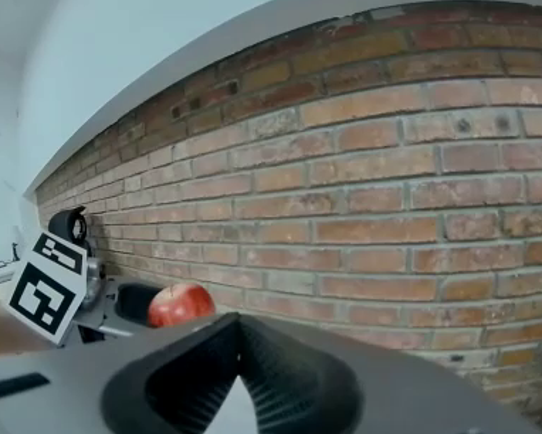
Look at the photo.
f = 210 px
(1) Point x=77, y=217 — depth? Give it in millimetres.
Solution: Maybe 693 mm.
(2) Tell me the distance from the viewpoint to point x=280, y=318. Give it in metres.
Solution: 0.487 m.
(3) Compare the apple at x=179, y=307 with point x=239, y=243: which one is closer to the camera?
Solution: It's the apple at x=179, y=307.
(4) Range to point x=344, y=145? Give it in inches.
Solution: Close to 15.0 in.
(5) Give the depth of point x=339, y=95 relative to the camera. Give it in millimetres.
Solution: I'd say 367 mm.
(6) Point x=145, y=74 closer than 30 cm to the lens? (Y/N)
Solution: N.
